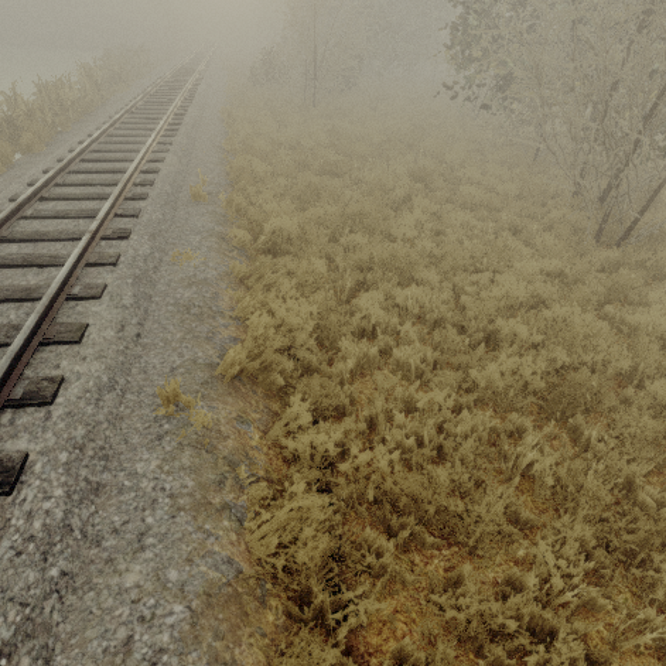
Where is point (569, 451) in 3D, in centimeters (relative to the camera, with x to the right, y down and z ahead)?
(246, 126, 481)

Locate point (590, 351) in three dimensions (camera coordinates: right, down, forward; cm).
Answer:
(329, 25, 599)

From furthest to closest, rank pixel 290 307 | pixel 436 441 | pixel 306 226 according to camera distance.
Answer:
pixel 306 226 > pixel 290 307 > pixel 436 441

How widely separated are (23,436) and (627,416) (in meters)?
5.78

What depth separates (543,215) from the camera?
419 inches

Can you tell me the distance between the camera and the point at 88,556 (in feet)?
9.92

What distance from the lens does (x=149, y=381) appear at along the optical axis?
4.63 m

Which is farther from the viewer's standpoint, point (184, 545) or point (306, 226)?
point (306, 226)

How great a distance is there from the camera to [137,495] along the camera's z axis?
3.46 m

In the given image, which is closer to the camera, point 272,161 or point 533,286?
point 533,286

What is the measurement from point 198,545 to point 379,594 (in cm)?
149

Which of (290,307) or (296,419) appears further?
(290,307)

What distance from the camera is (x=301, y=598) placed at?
3.35 meters

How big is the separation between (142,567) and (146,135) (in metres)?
13.7

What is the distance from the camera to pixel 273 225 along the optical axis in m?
8.53

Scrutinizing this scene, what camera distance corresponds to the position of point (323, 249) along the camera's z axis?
8508 millimetres

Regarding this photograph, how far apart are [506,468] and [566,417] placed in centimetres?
113

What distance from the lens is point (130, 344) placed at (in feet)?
16.7

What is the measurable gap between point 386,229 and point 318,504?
23.2 feet

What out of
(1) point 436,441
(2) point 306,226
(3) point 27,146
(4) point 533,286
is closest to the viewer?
(1) point 436,441

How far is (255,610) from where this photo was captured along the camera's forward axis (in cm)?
302
